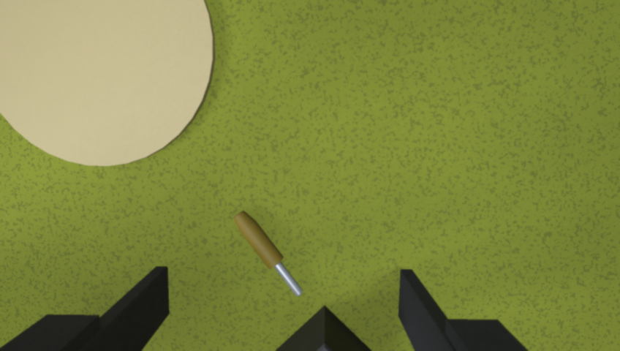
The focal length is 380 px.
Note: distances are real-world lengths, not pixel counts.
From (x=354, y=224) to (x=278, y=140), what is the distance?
0.05 metres

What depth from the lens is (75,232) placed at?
0.18 meters

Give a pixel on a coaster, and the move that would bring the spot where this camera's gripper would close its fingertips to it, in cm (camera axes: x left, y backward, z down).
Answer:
(104,74), offset (7.6, 0.7, -9.4)

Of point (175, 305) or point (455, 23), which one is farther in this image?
point (175, 305)

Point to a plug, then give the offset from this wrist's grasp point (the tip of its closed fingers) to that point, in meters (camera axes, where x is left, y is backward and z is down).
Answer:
[265,248], offset (0.008, 0.003, -0.020)

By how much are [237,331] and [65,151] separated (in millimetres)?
112

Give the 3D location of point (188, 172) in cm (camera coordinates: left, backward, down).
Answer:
(5.4, -17.1, -0.1)

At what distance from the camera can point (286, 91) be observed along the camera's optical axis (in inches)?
6.46

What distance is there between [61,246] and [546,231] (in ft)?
0.72

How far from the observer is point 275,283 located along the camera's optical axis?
177mm

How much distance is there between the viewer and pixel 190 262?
177 millimetres

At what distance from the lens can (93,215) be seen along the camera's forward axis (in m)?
0.17

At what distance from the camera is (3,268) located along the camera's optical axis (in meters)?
0.18

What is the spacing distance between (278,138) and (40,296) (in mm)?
137

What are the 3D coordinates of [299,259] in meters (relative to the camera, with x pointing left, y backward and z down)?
(0.005, -0.174, 0.038)

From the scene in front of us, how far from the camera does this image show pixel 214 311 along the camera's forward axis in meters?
0.18

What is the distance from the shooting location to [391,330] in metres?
0.18
